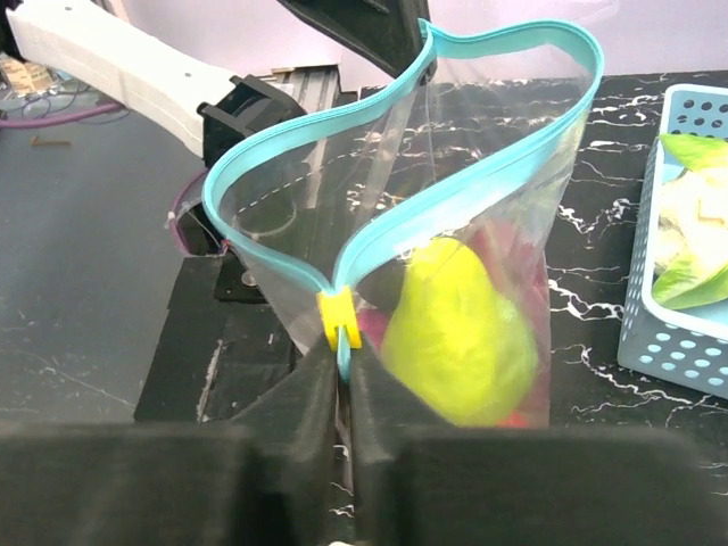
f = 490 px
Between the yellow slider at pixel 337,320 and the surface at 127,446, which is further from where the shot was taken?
the yellow slider at pixel 337,320
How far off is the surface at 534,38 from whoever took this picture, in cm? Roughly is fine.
approximately 20 cm
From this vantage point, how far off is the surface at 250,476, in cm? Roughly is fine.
approximately 4 cm
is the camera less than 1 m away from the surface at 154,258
yes
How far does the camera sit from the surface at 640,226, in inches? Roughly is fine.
approximately 16 in
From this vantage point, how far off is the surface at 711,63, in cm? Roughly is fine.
approximately 67 cm
